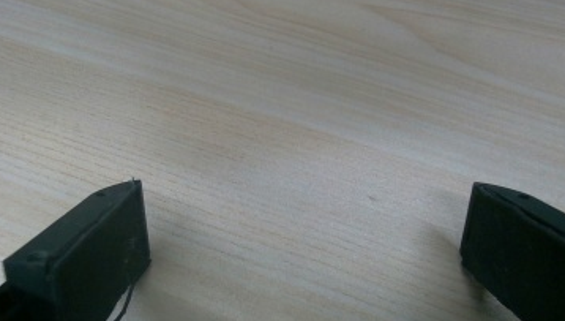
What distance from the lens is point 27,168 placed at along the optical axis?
0.11m

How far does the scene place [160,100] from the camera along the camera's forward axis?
0.12 meters

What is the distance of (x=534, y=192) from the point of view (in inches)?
4.23

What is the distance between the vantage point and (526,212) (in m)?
0.07

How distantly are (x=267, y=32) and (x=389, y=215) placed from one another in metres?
0.09

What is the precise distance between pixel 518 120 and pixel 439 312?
74 millimetres

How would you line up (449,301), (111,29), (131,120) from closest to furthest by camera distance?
(449,301)
(131,120)
(111,29)

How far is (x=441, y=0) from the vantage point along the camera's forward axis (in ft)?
0.50

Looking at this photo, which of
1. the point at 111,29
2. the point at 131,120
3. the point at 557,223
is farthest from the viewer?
the point at 111,29

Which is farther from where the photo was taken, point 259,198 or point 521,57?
point 521,57

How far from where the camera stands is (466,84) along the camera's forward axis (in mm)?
129

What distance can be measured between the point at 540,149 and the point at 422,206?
4.8 cm

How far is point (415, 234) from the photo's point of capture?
0.10 meters

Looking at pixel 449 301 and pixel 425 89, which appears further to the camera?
pixel 425 89

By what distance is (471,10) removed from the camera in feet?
0.49

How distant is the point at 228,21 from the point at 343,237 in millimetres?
101

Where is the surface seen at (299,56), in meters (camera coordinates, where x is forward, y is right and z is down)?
(0.135, 0.006, -0.040)

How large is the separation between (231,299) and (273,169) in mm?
41

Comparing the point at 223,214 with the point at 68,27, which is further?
the point at 68,27

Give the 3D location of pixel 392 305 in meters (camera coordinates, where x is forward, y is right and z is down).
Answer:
(0.090, 0.029, 0.038)

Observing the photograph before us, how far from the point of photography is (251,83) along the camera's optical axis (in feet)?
0.42

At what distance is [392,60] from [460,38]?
0.03 meters

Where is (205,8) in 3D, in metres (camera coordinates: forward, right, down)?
(0.148, -0.033, -0.065)
